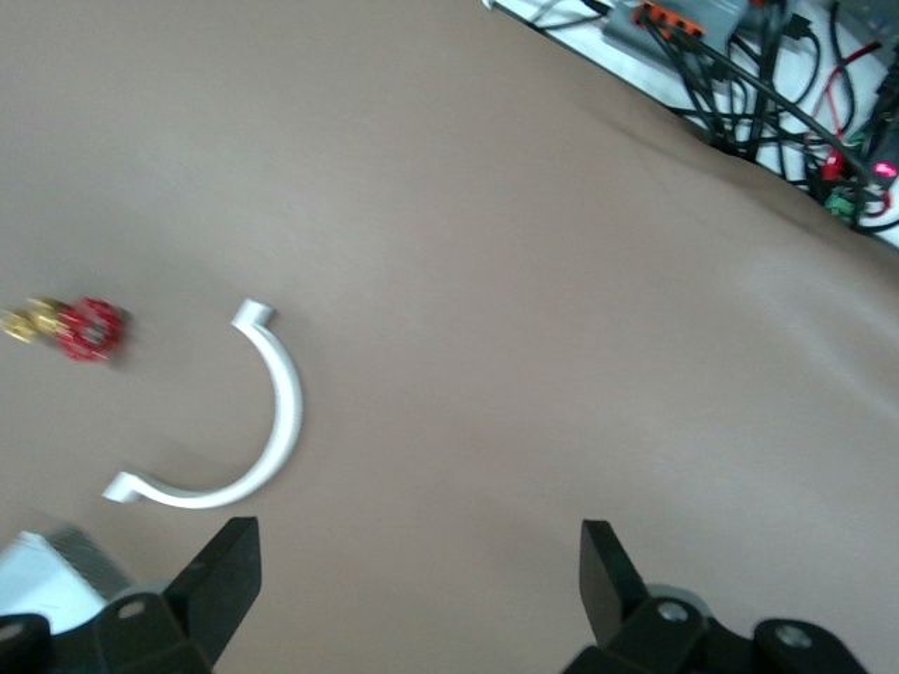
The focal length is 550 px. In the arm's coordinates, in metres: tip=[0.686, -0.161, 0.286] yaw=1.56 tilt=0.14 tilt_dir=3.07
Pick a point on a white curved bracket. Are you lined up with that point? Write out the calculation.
White curved bracket: at (288, 412)
Spot straight below the gripper: (440, 434)
Offset right in the image ≈ -0.122 m
Offset up in the image ≈ 0.023 m
Image right, in the arm's axes = (cos(yaw), sin(yaw)) = (cos(1.56), sin(1.56)) = (0.011, 1.000)
Image up, in the arm's axes = (-sin(yaw), cos(yaw)) = (-1.000, 0.011)
Move = offset right × image right + offset up × image up = -0.122 × (0.011, 1.000) + 0.023 × (-1.000, 0.011) = (-0.024, -0.122) m
Target = tip + move = (0.686, -0.161) + (-0.024, -0.122) = (0.662, -0.283) m
Length of the move = √((-0.024)² + (-0.122)²) = 0.124 m
Lined up (within 0.02 m)? 0.124 ≥ 0.02, so no
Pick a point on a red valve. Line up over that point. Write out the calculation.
Red valve: at (77, 327)
Spot straight below the gripper: (440, 434)
Offset right in the image ≈ -0.274 m
Offset up in the image ≈ 0.092 m
Image right, in the arm's axes = (cos(yaw), sin(yaw)) = (cos(1.56), sin(1.56)) = (0.011, 1.000)
Image up, in the arm's axes = (-sin(yaw), cos(yaw)) = (-1.000, 0.011)
Move = offset right × image right + offset up × image up = -0.274 × (0.011, 1.000) + 0.092 × (-1.000, 0.011) = (-0.095, -0.273) m
Target = tip + move = (0.686, -0.161) + (-0.095, -0.273) = (0.591, -0.434) m
Length of the move = √((-0.095)² + (-0.273)²) = 0.289 m
Already lined up (within 0.02 m)? 0.289 ≥ 0.02, so no
